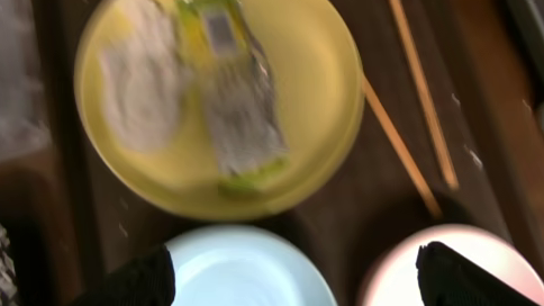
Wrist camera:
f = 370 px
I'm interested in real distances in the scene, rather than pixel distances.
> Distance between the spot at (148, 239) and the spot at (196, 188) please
1.7 inches
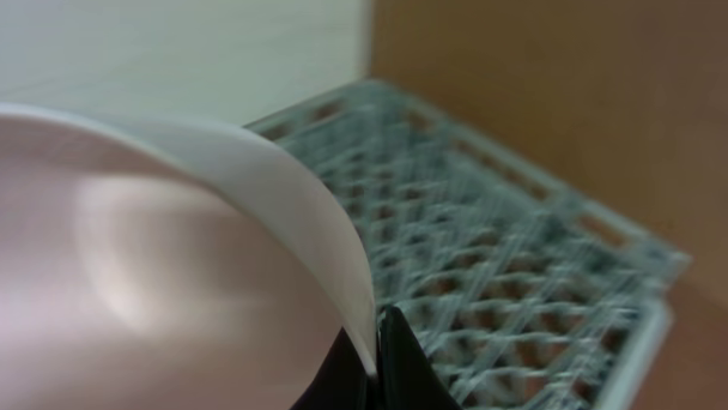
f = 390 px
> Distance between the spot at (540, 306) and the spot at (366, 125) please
12.7 inches
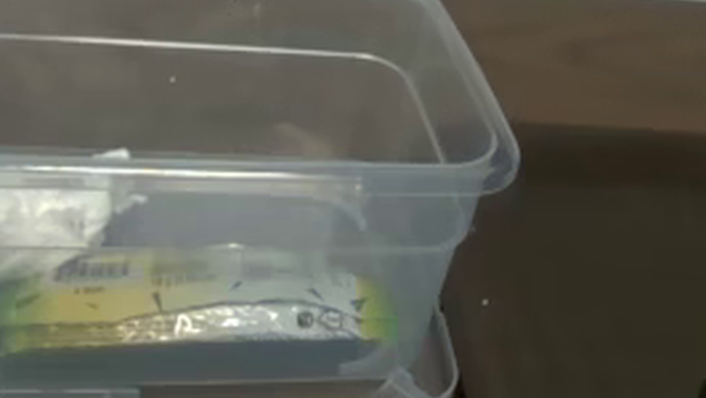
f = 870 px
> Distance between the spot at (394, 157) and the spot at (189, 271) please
4.4 inches
